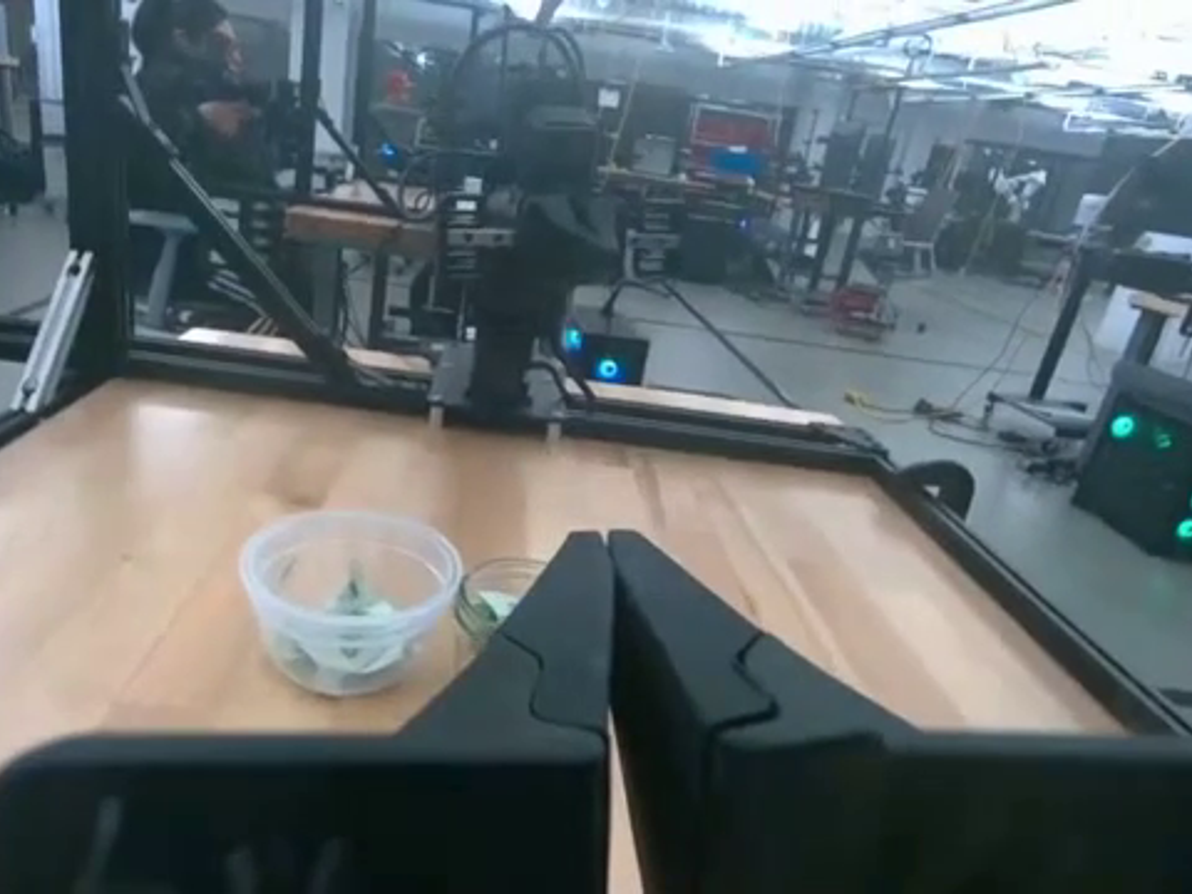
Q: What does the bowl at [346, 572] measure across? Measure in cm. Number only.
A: 8.6
